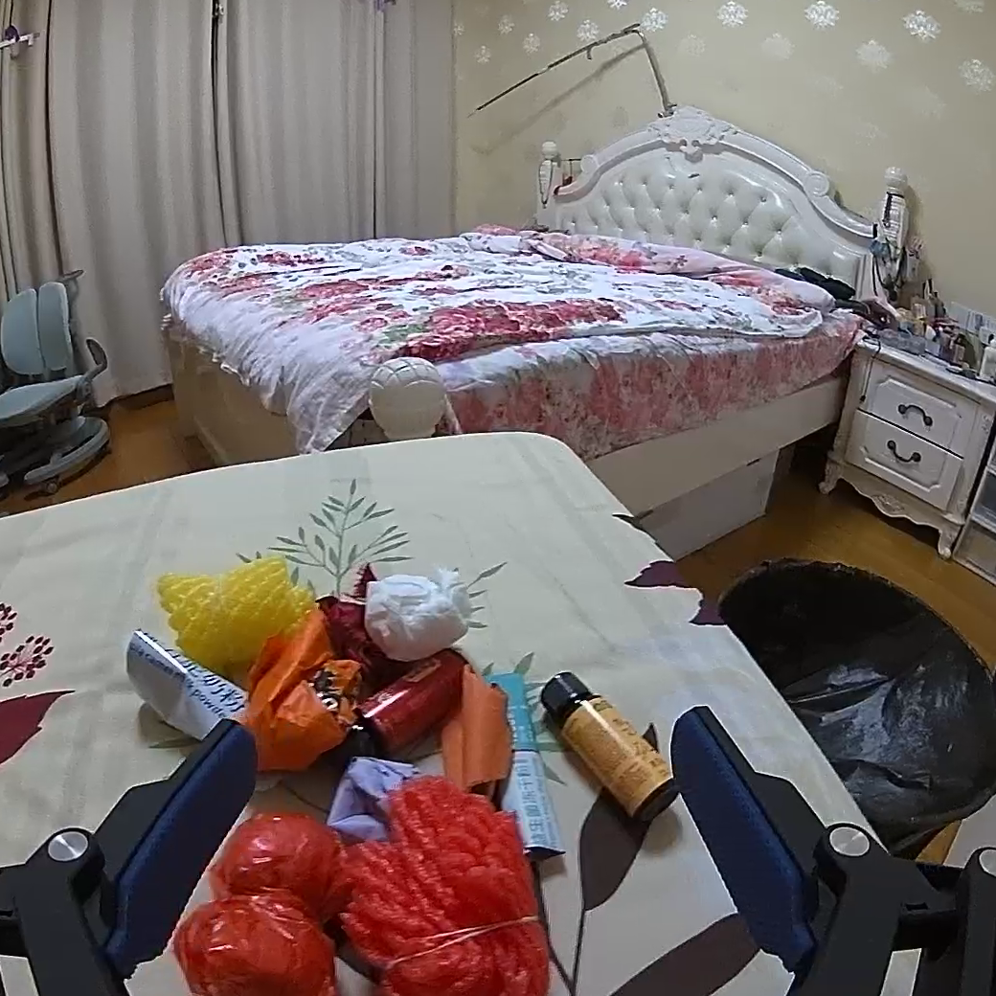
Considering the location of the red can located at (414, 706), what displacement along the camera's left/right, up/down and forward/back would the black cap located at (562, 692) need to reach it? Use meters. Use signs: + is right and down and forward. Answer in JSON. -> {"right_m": -0.061, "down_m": 0.003, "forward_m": -0.008}
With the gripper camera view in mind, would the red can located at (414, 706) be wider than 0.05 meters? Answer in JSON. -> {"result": false}
